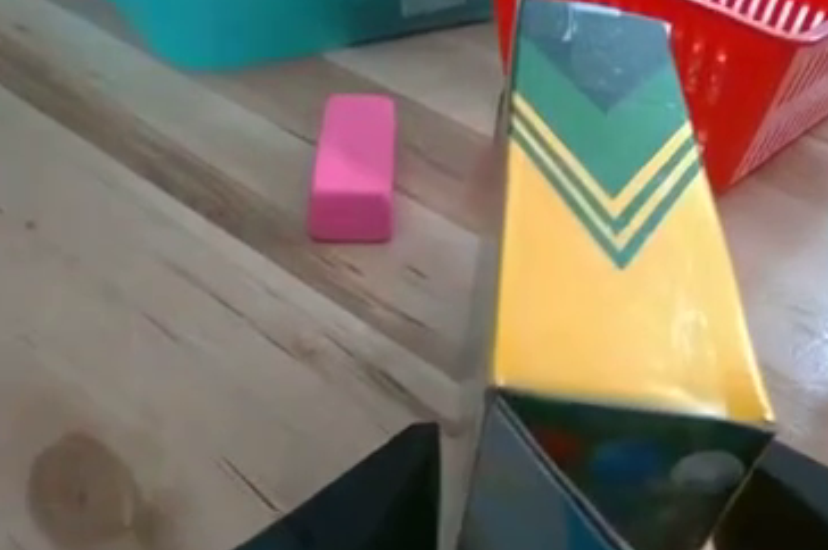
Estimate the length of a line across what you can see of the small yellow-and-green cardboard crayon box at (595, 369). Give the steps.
Actual span ≈ 2.6 cm
Edge pixels: (490, 357), (766, 389)
Span in pixels = √((766 − 490)² + (389 − 357)²) = 278 px
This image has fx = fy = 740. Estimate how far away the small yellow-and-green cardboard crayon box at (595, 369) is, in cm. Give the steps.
Distance = focal length × actual span / span in pixels = 740 × 2.6 / 278 = 6.9 cm
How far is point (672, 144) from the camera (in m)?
0.10
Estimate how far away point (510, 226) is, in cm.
8.1
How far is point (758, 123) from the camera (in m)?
0.20
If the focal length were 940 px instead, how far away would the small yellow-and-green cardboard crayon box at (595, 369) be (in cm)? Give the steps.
Distance = focal length × actual span / span in pixels = 940 × 2.6 / 278 = 8.8 cm
